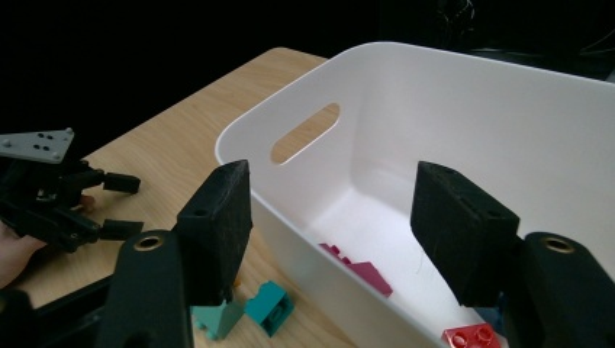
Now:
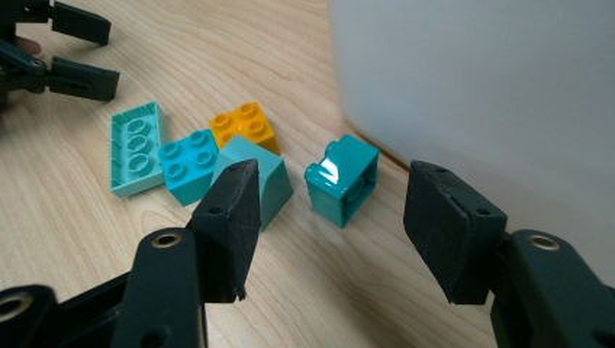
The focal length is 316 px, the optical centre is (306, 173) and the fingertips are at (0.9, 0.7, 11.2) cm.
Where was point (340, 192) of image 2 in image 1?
[263, 317]
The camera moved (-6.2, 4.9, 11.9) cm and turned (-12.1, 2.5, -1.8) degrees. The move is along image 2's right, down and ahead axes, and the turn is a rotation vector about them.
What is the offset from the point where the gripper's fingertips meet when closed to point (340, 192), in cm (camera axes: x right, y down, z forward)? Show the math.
Same point in image 1: (263, 317)
Lens distortion: small
Corrected for the turn = (263, 317) rotated by (12.1, -2.5, 1.8) degrees = (249, 242)
Disparity in x = 249 - 340 = -91 px
Pixels from centre = 249 - 306 = -57 px
Depth = (focal length × move right - pixels from centre × move ahead) / disparity = (316 × (-6.2) - (-57) × 11.9) / (-91) = (-1959.2 - (-678.3)) / (-91) = -1280.9 / (-91) = 14.1 cm
Right of the camera = (x - centre x) × depth / focal length = (340 - 306) × 14.1 / 316 = 1.5 cm
Down from the camera = (y - centre y) × depth / focal length = (192 - 173) × 14.1 / 316 = 0.8 cm
From the fingertips = (right, down, depth) - fingertips = (1.5, 0.8, 14.1) - (0.9, 0.7, 11.2) = (0.6, 0.1, 2.9) cm
Between the fingers? no
